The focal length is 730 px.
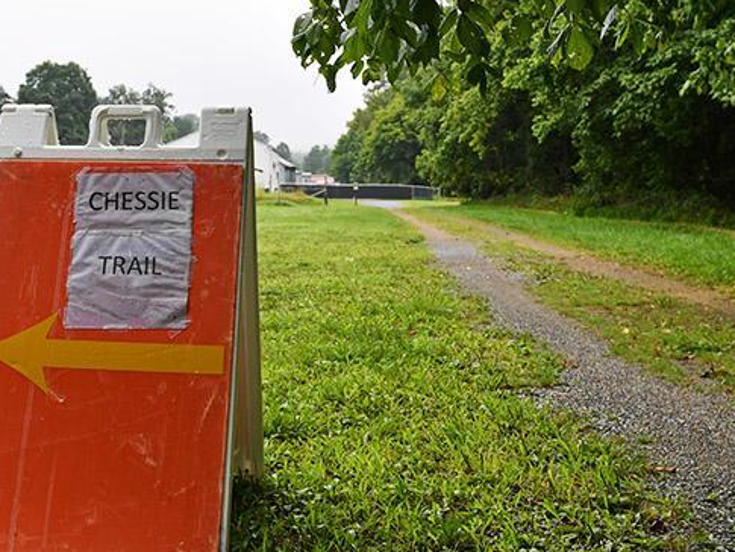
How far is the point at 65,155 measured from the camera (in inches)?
92.9

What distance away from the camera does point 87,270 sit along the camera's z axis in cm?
227

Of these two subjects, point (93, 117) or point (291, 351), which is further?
point (291, 351)

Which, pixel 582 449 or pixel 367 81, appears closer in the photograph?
pixel 367 81

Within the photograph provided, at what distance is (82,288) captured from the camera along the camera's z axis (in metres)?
2.26

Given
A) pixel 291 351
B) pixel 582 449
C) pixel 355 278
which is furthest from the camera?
pixel 355 278

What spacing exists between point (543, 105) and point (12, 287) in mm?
20904

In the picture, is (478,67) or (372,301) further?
(372,301)

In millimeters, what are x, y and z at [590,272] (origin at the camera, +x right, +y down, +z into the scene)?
(2917, -55, 9656)

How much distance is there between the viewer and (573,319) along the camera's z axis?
21.1ft

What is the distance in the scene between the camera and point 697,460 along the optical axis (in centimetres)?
319

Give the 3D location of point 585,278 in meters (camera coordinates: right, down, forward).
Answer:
(2.67, 0.02, 9.02)

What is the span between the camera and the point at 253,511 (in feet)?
8.61

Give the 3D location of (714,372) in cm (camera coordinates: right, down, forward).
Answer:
(217, 60, 465)

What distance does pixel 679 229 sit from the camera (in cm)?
1563

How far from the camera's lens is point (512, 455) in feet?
10.4

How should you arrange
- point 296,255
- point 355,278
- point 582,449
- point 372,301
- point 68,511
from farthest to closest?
point 296,255, point 355,278, point 372,301, point 582,449, point 68,511

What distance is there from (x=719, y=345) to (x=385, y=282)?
3874 mm

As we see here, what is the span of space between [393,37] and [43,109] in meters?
1.30

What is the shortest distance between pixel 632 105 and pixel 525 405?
15057 millimetres

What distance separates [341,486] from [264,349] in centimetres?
233

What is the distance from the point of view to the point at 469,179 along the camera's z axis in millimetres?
38475

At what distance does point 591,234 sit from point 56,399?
45.8 ft
